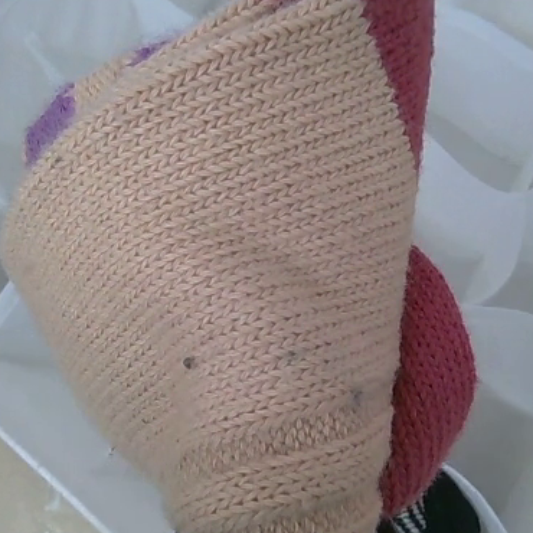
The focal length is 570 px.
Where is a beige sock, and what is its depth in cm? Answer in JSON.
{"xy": [238, 296], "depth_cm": 6.2}
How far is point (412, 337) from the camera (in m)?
0.078
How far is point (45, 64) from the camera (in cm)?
27.6
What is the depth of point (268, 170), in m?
0.062
